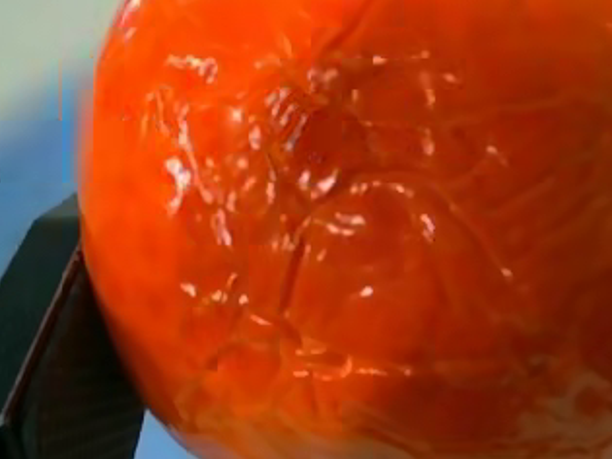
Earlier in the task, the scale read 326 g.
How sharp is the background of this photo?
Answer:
The background is blurry and out of focus.
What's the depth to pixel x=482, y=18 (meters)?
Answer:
0.057 m.
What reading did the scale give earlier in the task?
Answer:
326 g
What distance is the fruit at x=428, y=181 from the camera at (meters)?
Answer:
0.057 m.
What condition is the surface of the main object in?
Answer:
Wrinkled and creased
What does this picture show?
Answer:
A close-up of a shiny, wrinkled orange-red round object that looks like a fruit, with a dark gripper-like part at the left and a blurry blue and pale background.
